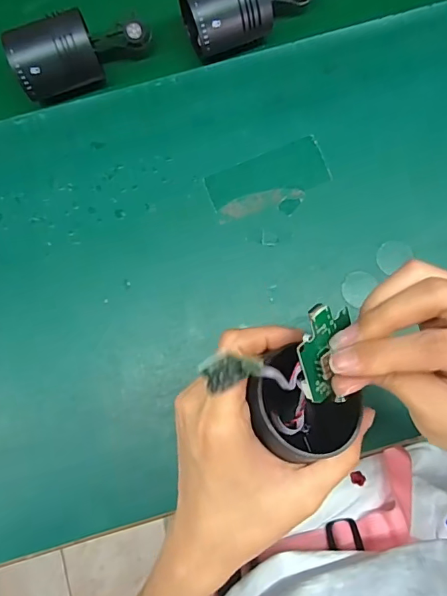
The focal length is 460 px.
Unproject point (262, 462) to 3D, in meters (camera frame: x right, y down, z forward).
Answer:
(0.018, 0.076, 0.212)

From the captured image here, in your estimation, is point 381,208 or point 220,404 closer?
point 220,404

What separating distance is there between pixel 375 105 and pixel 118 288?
0.884 feet

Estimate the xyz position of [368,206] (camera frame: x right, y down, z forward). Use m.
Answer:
(0.120, -0.076, 0.373)

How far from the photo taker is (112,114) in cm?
39.3

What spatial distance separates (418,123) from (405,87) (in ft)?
0.117

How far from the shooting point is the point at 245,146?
38.6cm

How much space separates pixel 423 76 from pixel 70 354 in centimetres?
38.0

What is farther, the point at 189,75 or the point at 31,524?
the point at 189,75

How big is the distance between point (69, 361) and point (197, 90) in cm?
25.2

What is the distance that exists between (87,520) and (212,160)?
297mm

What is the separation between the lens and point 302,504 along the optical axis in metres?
0.218

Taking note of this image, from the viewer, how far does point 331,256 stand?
0.366 metres

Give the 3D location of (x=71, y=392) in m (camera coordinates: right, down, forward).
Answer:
(-0.118, 0.073, 0.357)

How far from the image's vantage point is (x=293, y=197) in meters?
0.375

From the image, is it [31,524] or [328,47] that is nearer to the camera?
[31,524]

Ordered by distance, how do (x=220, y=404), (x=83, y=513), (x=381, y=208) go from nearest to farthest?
(x=220, y=404) < (x=83, y=513) < (x=381, y=208)

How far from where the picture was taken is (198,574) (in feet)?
0.766

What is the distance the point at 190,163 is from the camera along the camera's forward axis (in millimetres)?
384

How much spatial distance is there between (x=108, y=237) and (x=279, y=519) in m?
0.252

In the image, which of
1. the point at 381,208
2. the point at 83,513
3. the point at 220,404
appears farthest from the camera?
the point at 381,208

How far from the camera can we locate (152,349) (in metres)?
0.362

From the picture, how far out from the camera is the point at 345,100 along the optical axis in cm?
39.1
